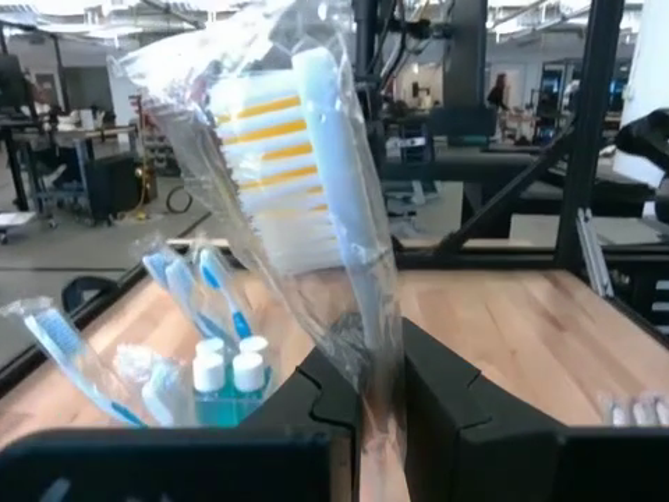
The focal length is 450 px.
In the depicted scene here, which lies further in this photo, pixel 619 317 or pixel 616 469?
pixel 619 317

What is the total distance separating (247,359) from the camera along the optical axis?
1.080 feet

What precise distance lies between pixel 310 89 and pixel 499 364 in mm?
483

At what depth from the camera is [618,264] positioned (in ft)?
2.43

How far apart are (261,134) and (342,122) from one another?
0.044ft

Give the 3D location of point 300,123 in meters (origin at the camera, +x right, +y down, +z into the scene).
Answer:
(-0.006, -0.020, 0.073)

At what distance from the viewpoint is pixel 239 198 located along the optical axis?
0.08 metres

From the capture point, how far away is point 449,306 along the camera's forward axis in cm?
63.2

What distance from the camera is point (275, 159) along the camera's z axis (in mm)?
75

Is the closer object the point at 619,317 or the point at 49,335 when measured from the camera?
the point at 49,335

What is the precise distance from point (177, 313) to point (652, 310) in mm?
774

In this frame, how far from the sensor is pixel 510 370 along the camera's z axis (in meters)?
0.48

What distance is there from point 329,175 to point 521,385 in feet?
1.48

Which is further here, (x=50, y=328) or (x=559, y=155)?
(x=559, y=155)

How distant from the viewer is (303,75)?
7.1cm

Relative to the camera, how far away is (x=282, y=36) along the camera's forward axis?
74 millimetres

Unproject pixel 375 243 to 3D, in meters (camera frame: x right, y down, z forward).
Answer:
(0.007, -0.001, 0.078)

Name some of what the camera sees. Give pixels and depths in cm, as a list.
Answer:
- wrapped toothbrush [328,181]: 7.5 cm
